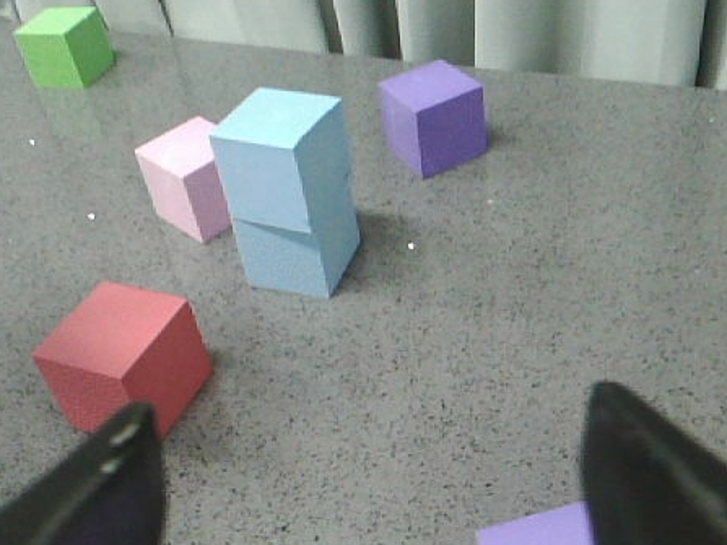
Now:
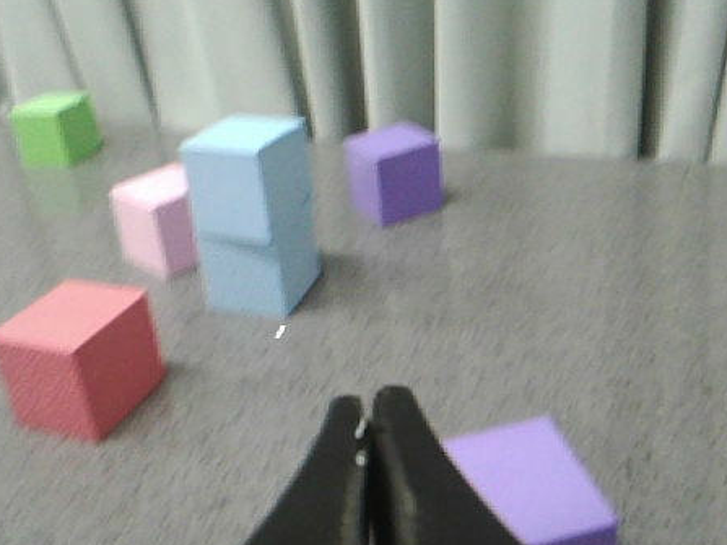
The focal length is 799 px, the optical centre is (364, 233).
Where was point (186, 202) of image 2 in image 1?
[215, 169]
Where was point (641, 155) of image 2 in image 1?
[700, 78]
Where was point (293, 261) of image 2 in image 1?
[333, 241]
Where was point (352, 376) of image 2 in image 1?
[402, 375]
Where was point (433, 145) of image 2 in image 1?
[476, 89]
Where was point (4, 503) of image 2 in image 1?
hidden
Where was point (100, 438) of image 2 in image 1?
hidden
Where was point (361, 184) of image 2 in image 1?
[400, 133]
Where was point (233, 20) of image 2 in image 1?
out of view
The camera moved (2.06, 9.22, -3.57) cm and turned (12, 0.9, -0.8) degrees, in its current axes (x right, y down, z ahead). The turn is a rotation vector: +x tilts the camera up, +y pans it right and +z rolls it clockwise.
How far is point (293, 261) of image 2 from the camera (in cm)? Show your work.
Match in image 1: (333, 241)
Lens distortion: small
Corrected for the turn = (333, 241) rotated by (-12, -0.9, 0.8) degrees = (318, 411)
Parallax in y = 411 - 261 = 150 px
Pixels from centre = 411 - 233 = 178 px
Depth = (focal length * move down - pixels from centre * move ahead) / parallax = (799 * 9.22 - 178 * (-3.57)) / 150 = (7366.78 - (-635.46)) / 150 = 8002.24 / 150 = 53.3 cm
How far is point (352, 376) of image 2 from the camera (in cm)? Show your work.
Match in image 1: (402, 375)
Lens distortion: small
Corrected for the turn = (402, 375) rotated by (-12, -0.9, 0.8) degrees = (388, 557)
Parallax in y = 557 - 376 = 181 px
Pixels from centre = 557 - 233 = 324 px
Depth = (focal length * move down - pixels from centre * move ahead) / parallax = (799 * 9.22 - 324 * (-3.57)) / 181 = (7366.78 - (-1156.68)) / 181 = 8523.46 / 181 = 47.1 cm
